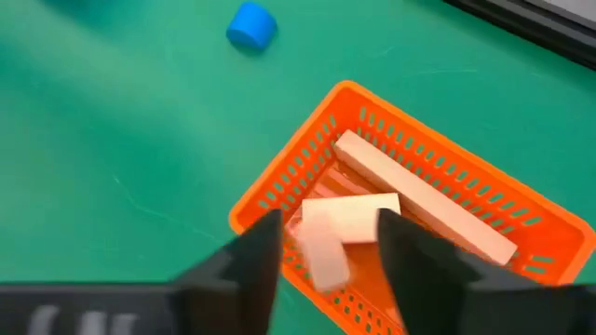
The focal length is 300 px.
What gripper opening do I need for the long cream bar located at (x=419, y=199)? 2.0 centimetres
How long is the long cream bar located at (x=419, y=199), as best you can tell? 11.7 centimetres
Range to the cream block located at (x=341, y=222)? 18.1 centimetres
